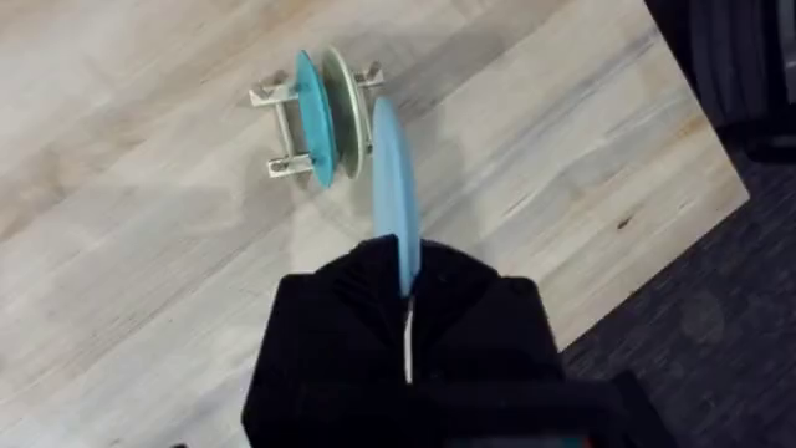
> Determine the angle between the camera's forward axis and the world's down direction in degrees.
Around 12 degrees.
